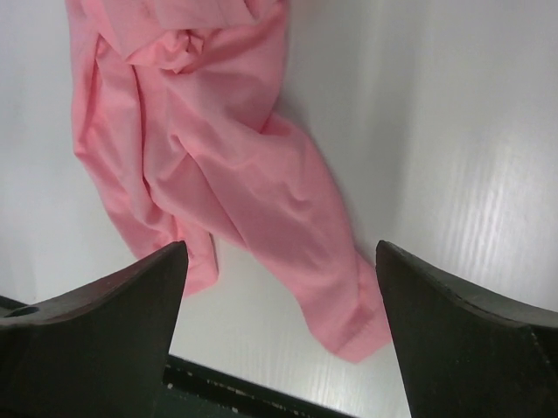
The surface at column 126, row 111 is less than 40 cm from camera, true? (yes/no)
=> Yes
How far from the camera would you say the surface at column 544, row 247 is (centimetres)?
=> Approx. 21.4 cm
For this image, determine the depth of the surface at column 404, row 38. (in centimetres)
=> Approx. 21.6 cm
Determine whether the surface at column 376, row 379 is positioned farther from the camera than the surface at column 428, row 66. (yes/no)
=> Yes
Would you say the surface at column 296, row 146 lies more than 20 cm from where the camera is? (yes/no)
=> Yes
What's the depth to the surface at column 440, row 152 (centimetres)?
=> Approx. 22.4 cm
